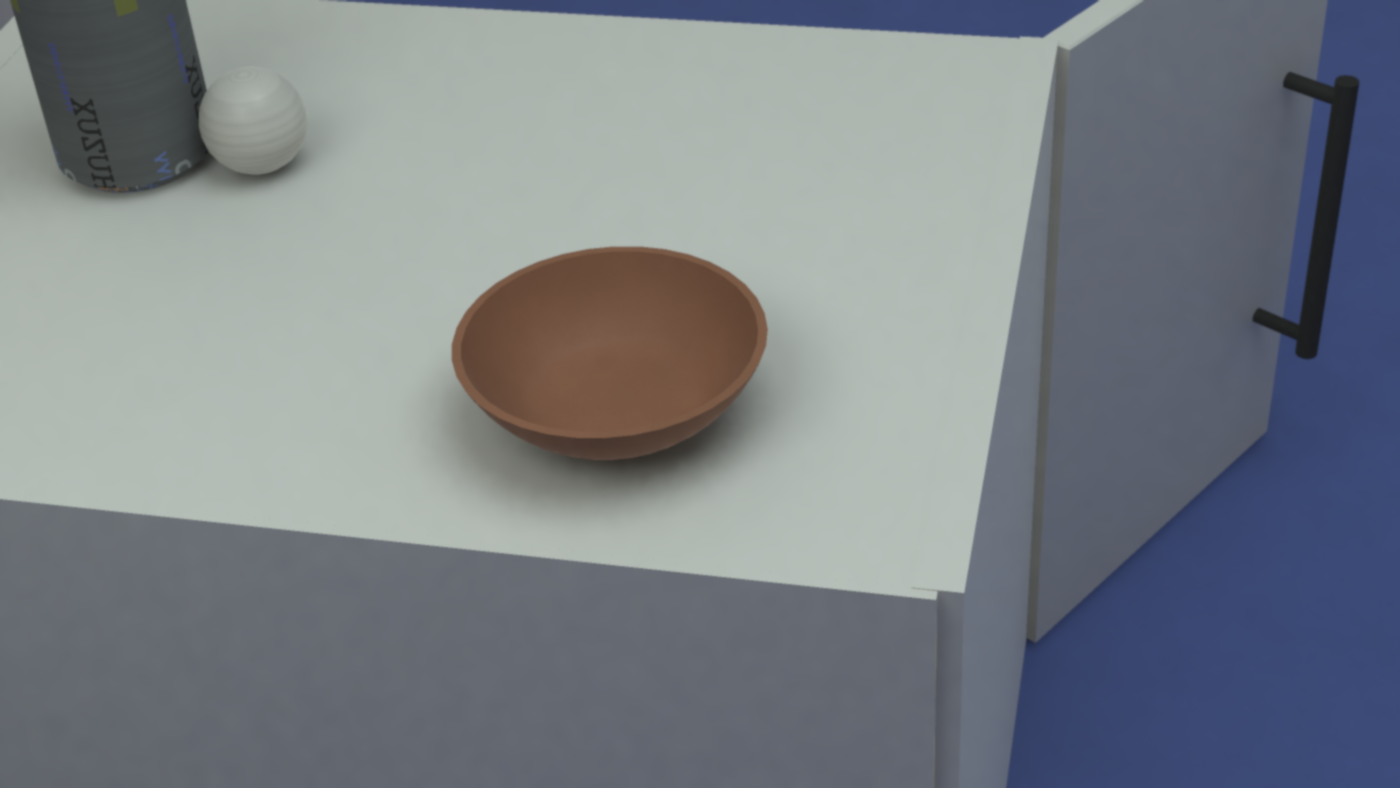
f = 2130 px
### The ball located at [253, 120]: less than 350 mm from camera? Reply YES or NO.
NO

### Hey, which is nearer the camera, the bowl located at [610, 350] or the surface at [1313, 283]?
Closer: the bowl located at [610, 350]

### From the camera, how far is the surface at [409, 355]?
The camera is 709 mm from the surface at [409, 355].

